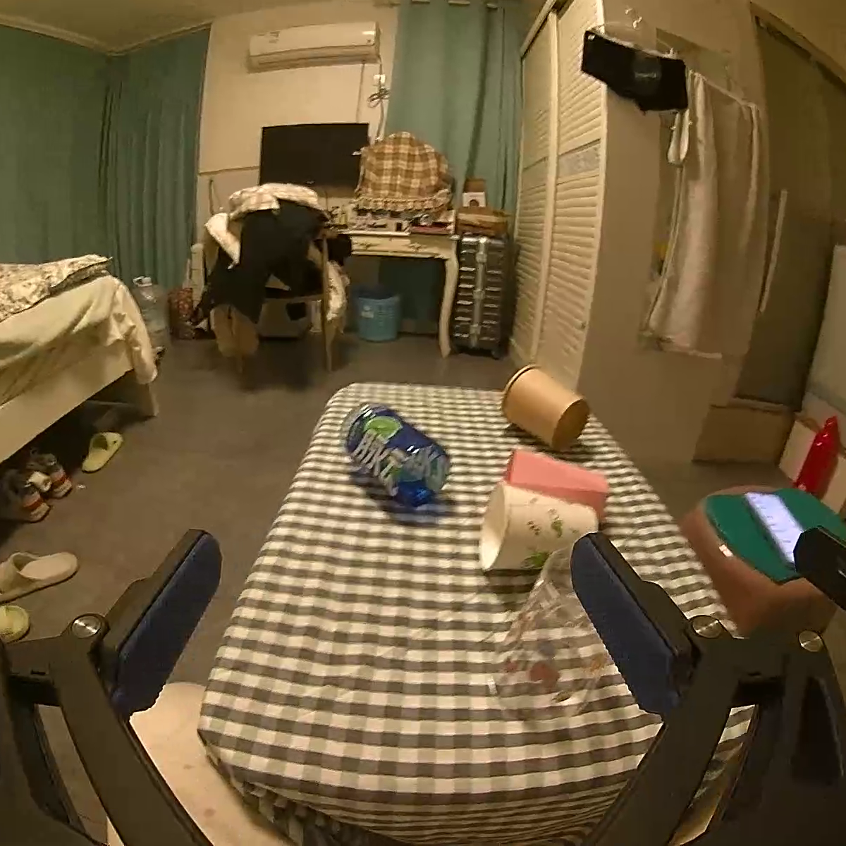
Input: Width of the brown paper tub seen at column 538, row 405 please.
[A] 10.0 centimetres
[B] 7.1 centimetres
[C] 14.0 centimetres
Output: B
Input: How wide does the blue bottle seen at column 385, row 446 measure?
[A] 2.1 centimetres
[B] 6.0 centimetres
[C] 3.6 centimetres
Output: B
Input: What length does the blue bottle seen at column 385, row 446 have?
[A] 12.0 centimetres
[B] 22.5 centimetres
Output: A
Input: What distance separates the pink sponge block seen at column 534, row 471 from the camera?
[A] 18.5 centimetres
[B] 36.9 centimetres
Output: B
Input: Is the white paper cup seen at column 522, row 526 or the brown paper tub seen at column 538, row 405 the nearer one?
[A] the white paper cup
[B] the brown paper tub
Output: A
